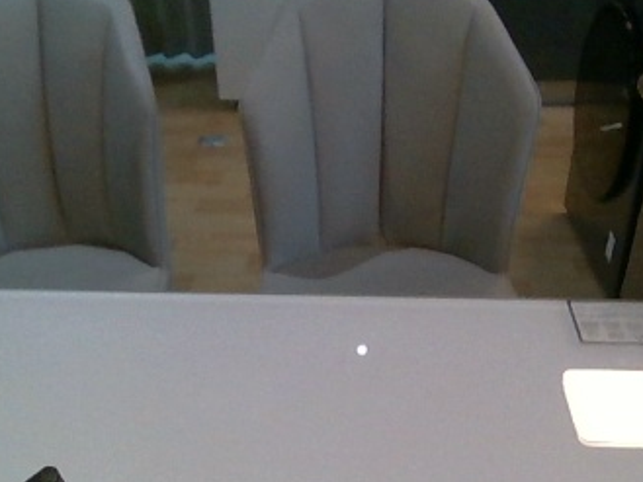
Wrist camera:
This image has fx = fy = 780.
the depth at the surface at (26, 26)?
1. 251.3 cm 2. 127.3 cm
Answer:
2
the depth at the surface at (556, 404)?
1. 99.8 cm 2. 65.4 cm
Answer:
2
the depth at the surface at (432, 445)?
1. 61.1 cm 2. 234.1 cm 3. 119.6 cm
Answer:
1
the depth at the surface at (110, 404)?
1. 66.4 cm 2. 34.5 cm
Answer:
1
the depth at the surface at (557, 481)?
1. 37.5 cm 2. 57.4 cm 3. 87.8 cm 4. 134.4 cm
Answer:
2
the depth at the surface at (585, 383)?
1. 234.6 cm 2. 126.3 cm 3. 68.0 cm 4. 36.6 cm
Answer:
3
